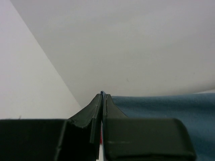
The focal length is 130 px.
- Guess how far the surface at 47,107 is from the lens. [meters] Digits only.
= 0.604
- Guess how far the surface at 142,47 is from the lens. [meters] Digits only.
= 0.656
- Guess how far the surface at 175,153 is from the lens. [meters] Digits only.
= 0.029
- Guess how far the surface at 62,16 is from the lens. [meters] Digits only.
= 0.562
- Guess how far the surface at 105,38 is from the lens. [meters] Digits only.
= 0.626
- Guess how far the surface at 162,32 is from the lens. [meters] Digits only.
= 0.611
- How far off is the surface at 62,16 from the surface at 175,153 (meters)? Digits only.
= 0.649
